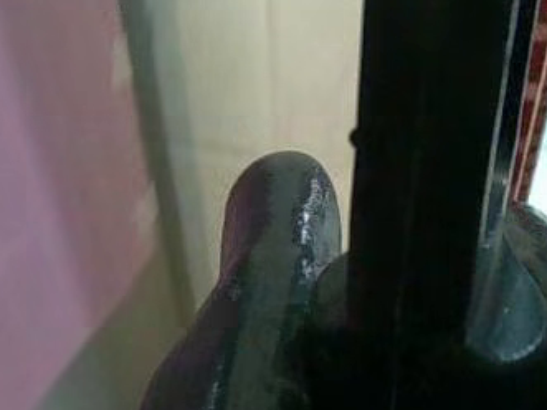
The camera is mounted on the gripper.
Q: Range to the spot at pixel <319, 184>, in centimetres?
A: 9.6 centimetres
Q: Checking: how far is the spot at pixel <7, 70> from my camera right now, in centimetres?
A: 42.2 centimetres
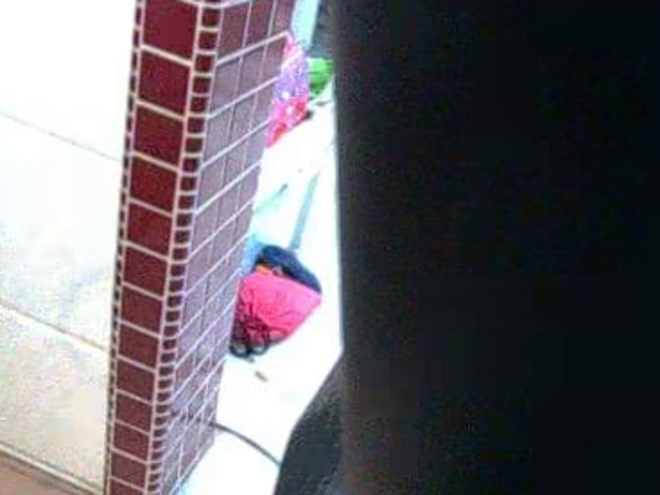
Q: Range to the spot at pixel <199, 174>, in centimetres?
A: 65.0 centimetres
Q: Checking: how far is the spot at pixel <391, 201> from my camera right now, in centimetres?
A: 6.1 centimetres
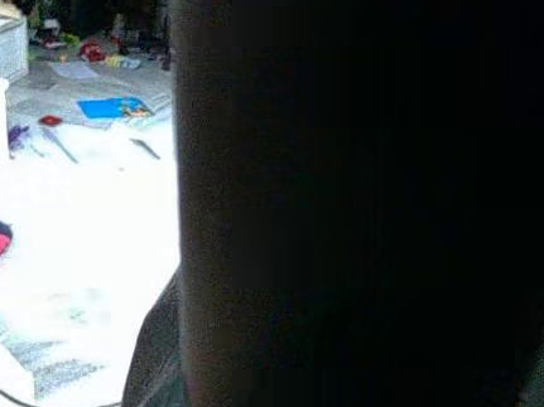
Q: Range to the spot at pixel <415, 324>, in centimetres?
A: 6.4 centimetres
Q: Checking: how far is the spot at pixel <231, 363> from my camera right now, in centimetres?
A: 7.0 centimetres
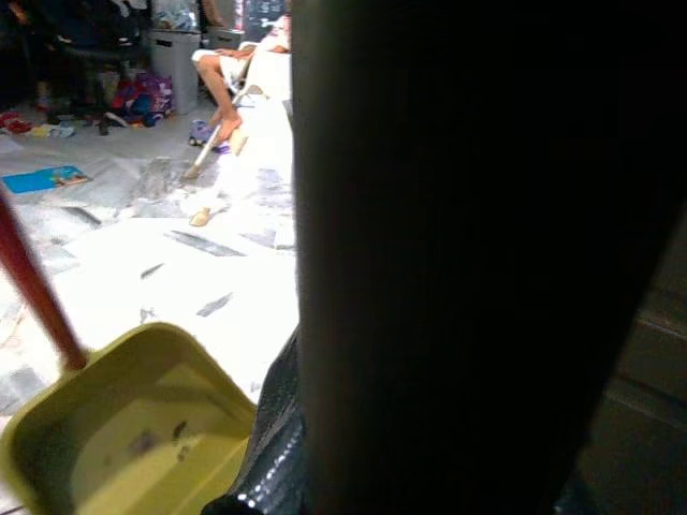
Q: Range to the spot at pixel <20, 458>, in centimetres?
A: 47.9 centimetres
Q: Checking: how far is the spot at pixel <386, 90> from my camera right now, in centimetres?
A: 5.1 centimetres
